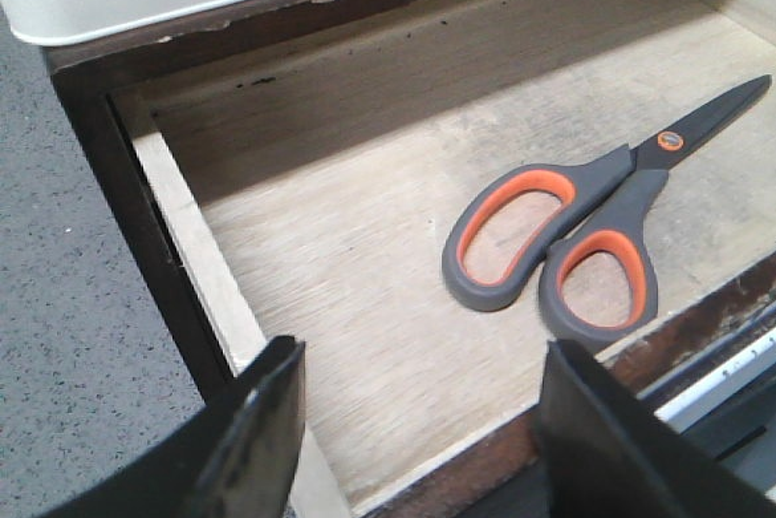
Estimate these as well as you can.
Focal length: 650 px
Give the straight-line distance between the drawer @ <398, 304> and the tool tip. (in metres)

0.122

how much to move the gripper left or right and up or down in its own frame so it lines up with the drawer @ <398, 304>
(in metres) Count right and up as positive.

[-0.008, -0.048]

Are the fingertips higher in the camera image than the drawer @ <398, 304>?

no

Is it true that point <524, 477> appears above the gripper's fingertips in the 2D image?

no

